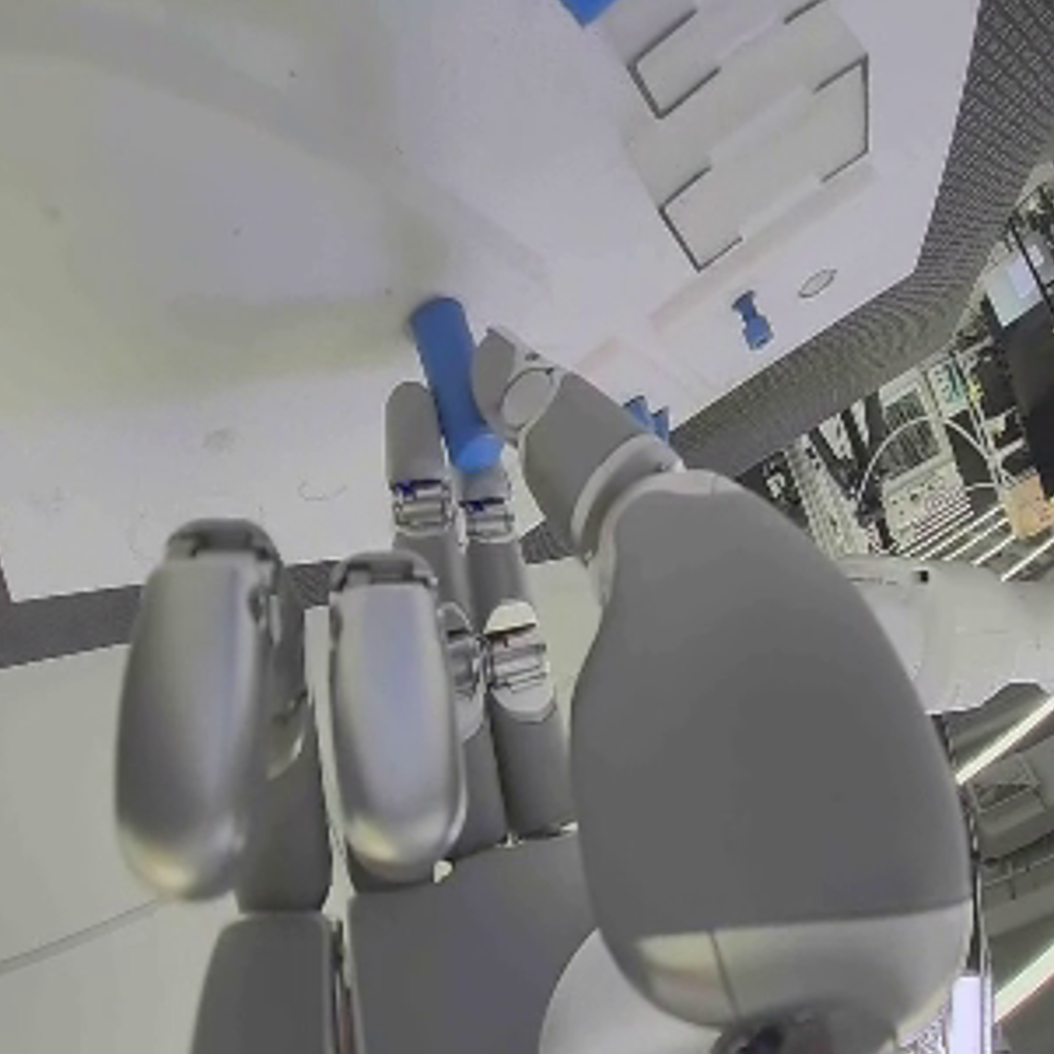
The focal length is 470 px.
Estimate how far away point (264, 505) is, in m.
0.184
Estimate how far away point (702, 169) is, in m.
0.112
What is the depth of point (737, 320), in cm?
23.1
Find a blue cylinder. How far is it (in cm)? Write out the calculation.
Location: (446, 344)
Endpoints: (432, 304), (482, 468)
Apparent size = √((482 - 432)² + (468 - 304)²) = 171 px
Physical size ≈ 4.3 cm
Distance = focal length × physical size / apparent size = 470 × 4.3 / 171 = 11.8 cm
